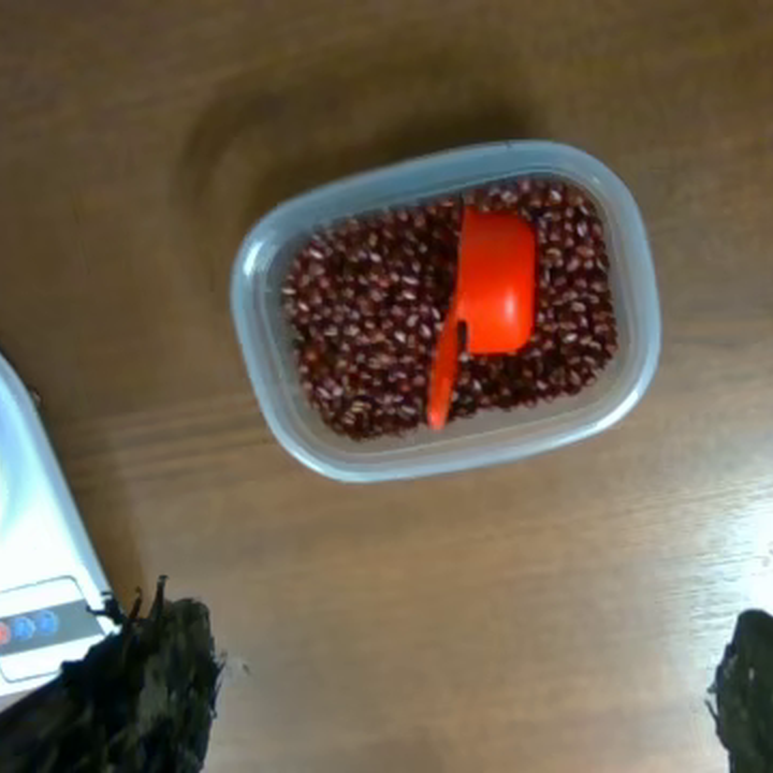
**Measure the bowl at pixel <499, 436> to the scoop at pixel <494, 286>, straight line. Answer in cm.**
~6.0 centimeters

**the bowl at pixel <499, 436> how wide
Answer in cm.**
~16.1 centimeters

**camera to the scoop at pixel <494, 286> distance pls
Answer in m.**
~0.270 meters

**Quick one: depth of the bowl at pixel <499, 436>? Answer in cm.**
~28.2 centimeters

